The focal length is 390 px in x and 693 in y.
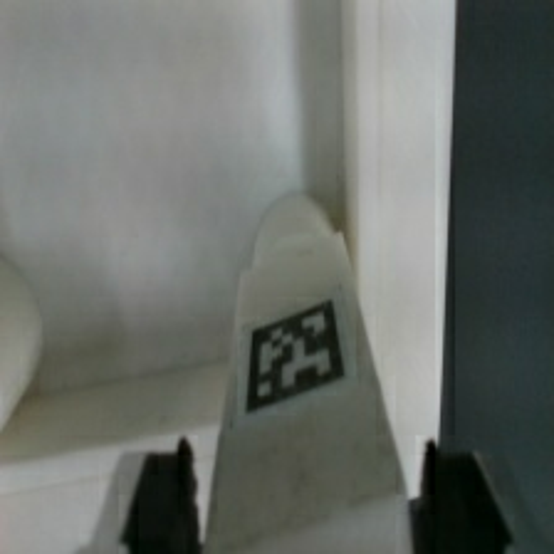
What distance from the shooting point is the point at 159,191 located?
141 millimetres

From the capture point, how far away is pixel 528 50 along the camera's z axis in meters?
0.14

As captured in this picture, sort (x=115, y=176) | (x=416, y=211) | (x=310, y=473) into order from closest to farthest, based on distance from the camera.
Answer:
(x=310, y=473) → (x=416, y=211) → (x=115, y=176)

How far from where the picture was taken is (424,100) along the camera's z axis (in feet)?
0.37

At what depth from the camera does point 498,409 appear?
169 mm

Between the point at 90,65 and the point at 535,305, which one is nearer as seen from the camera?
the point at 90,65

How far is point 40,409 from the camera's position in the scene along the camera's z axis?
0.15 metres

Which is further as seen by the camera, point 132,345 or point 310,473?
point 132,345

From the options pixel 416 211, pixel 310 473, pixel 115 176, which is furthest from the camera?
pixel 115 176

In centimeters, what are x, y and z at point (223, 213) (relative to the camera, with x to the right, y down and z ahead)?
(-2.1, -1.2, 14.3)

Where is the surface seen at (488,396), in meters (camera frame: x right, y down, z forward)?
(0.089, 0.030, 0.168)

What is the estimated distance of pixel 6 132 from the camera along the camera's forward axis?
135 mm

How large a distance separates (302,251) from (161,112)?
0.06 m

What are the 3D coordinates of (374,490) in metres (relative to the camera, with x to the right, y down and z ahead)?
(0.015, 0.019, 0.061)

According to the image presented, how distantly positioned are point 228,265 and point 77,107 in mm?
60

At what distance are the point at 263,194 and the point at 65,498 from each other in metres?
0.09

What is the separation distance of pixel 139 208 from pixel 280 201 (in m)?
0.05

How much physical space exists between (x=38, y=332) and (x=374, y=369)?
0.13m

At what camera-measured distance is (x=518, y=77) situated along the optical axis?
0.14m

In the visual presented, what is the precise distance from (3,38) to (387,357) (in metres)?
0.14

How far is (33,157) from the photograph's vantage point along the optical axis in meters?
0.14

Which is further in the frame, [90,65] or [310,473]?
[90,65]

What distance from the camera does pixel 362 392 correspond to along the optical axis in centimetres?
7.4
